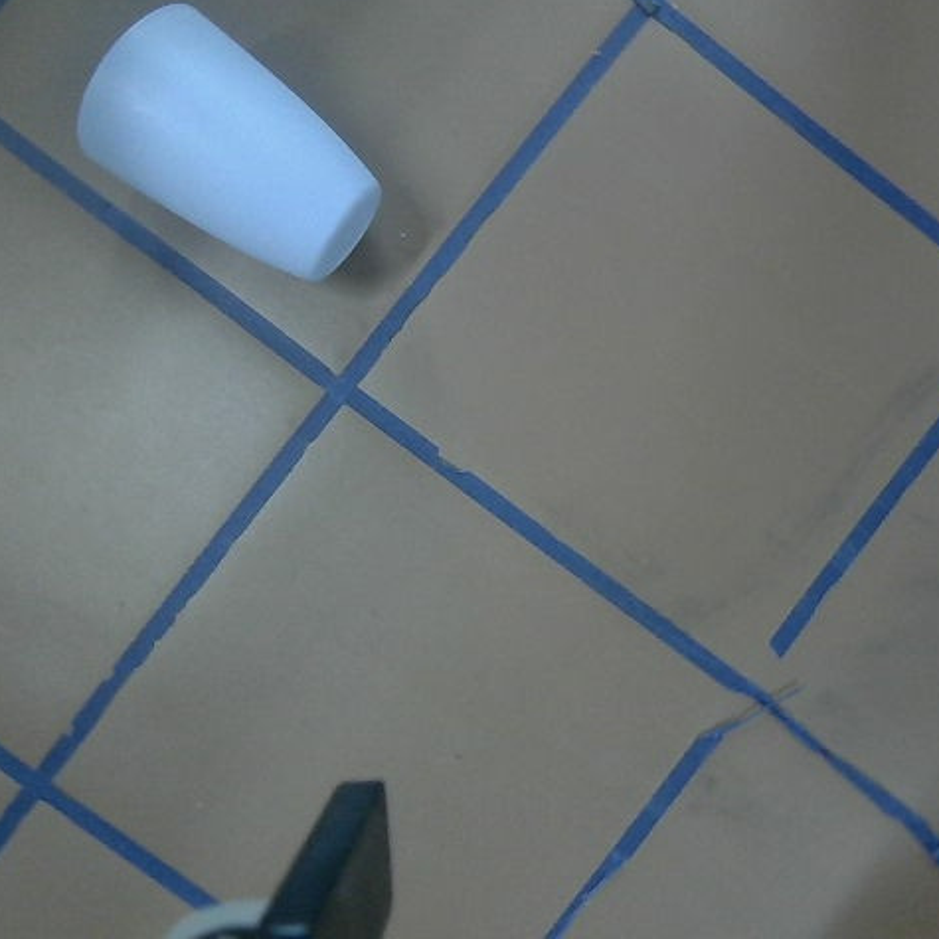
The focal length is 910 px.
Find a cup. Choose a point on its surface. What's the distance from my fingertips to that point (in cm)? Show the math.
Where the fingertips would meet: pixel (662, 801), depth ≈ 16.0 cm
Cup: pixel (186, 119), depth ≈ 36.9 cm
Forward = object depth − fingertip depth = 36.9 − 16.0 = 20.9 cm
Right of the fingertips ≈ -17.8 cm
Down from the fingertips ≈ -19.7 cm
Total distance = √(forward² + right² + down²) = √(20.9² + (-17.8)² + (-19.7)²) = 33.8 cm
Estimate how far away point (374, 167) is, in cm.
43.9
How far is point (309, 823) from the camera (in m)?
0.444
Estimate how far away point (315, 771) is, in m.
0.444
